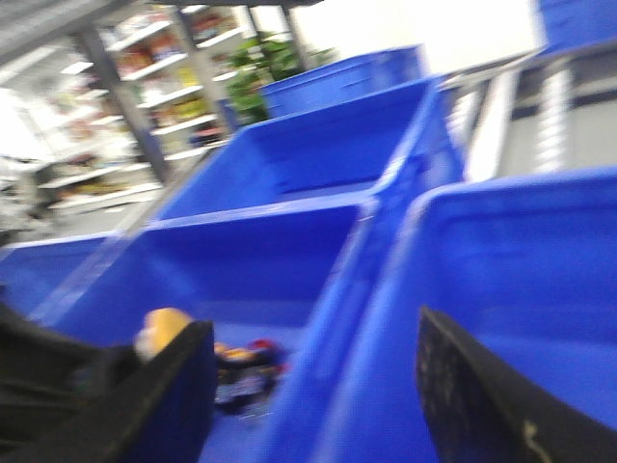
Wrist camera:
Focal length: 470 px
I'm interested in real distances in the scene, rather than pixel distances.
| est. distance point (68,396) to point (362,313) | 9.9 inches |
| depth of point (50,320) | 24.2 inches |
| 3D distance between point (50,320) and point (368,298) | 17.1 inches |
| point (522,358) depth from viewpoint | 17.5 inches |
| point (68,396) z distance from camera | 9.1 inches |
